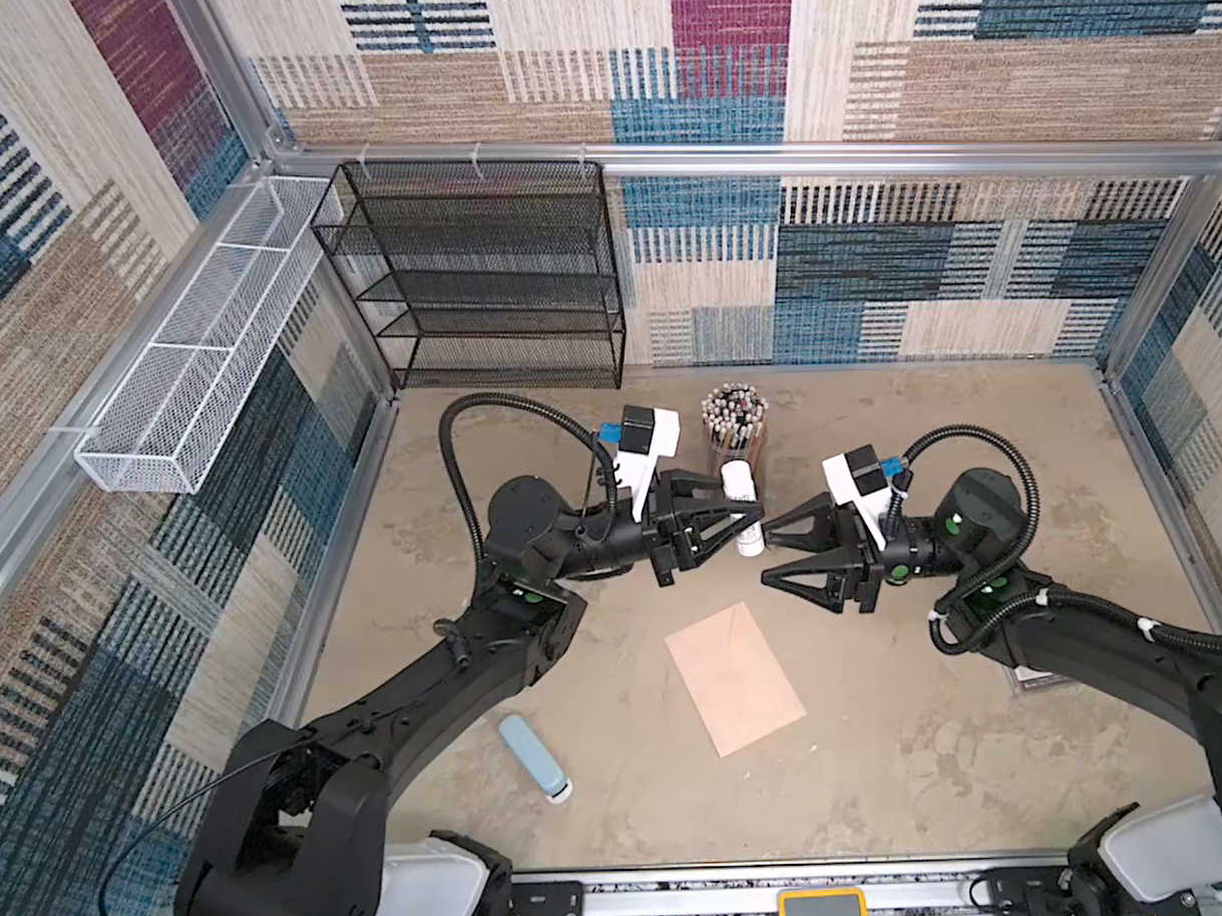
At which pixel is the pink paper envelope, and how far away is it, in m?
(730, 668), 0.913 m
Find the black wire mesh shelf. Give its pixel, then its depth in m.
(464, 275), 1.114 m
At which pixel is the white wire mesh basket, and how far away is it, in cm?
(255, 268), 87.2 cm
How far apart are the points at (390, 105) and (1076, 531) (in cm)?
102.9
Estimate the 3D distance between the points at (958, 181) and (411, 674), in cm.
88.7
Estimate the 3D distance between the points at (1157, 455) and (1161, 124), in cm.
48.0
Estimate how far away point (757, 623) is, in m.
0.942
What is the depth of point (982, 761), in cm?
84.9
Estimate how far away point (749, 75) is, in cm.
89.6
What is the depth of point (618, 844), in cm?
80.2
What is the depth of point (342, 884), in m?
0.423
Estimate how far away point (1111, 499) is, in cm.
107.5
